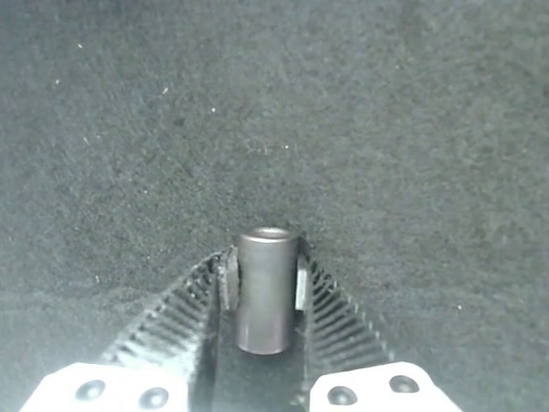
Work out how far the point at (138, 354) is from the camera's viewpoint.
8.8 cm
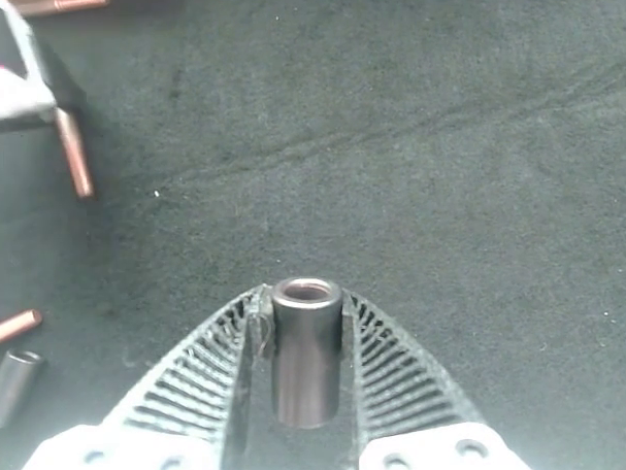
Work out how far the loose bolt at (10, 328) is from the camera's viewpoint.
23.8 cm
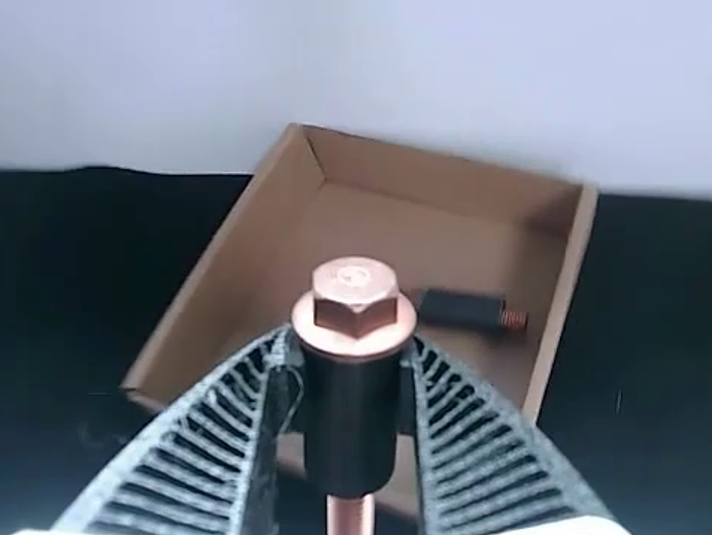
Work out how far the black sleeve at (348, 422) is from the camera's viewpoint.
12.4 cm
